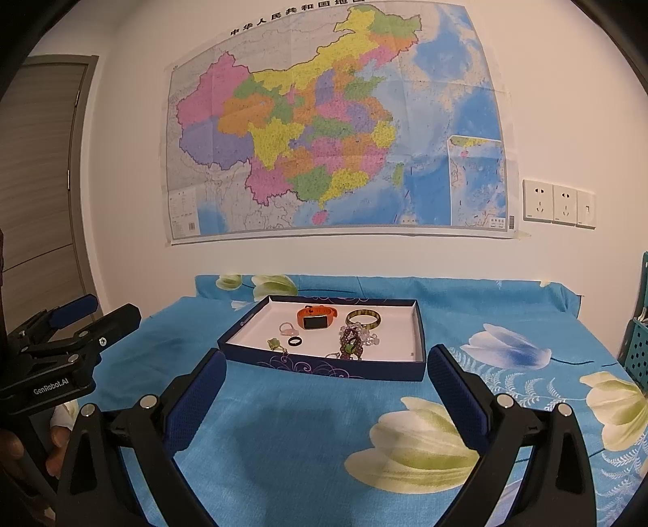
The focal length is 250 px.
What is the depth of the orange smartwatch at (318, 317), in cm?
44.6
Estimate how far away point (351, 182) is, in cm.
48.4
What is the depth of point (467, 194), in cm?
42.4
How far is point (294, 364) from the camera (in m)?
0.316
